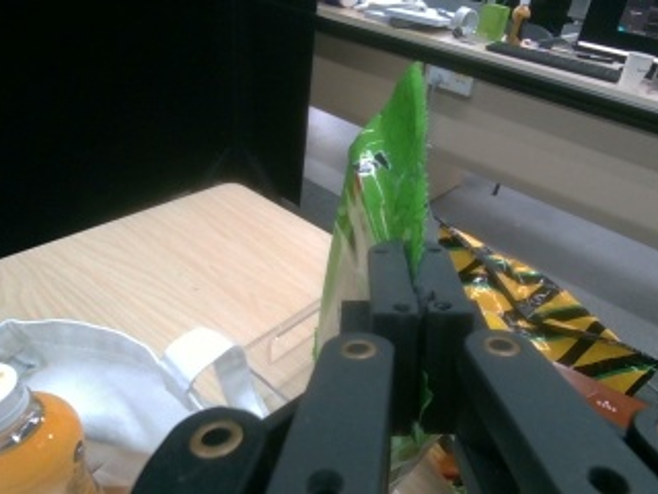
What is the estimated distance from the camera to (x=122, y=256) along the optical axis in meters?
0.556

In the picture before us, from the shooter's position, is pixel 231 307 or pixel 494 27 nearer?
pixel 231 307

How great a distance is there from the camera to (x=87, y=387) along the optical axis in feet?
0.995

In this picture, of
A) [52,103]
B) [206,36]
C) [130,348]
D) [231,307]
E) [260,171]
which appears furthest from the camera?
[260,171]

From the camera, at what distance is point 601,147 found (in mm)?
1294

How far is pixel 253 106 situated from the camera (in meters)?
1.518

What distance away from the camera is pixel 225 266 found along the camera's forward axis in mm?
558

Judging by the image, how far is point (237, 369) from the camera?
0.325 meters

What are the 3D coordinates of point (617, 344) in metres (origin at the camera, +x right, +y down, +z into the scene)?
(0.151, 0.051, 0.222)

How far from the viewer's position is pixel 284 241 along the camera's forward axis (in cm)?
60.9

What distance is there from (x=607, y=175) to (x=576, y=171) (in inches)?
3.59

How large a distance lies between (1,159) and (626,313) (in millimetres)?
1950

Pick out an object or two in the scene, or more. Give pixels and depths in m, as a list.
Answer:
- upright green snack bag (387,190): 0.143 m

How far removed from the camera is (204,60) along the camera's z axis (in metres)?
1.428

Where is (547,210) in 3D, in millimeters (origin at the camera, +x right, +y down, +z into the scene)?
(1069, -176, 2102)

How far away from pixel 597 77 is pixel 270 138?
1039mm

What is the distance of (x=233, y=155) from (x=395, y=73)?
2.191 ft

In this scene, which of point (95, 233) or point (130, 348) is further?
point (95, 233)
